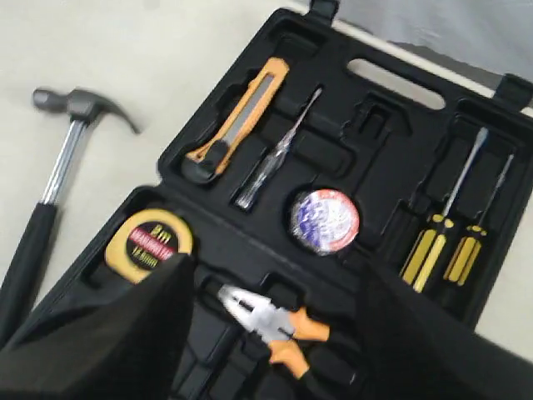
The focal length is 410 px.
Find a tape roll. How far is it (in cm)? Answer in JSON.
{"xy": [325, 220], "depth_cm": 30.3}
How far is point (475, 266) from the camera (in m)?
0.30
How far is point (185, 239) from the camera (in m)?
0.30
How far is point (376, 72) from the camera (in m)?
0.36
